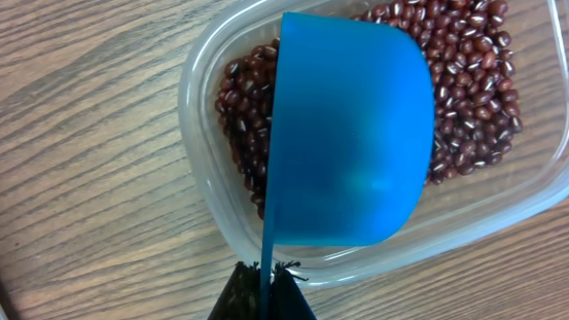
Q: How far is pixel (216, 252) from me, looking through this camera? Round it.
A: About 0.20 m.
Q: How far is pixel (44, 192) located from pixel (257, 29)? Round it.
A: 0.16 m or so.
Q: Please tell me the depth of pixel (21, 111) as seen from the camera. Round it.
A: The depth is 0.18 m.
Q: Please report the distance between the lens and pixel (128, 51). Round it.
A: 0.18 m from the camera.
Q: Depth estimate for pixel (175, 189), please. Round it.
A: Somewhere near 0.20 m.
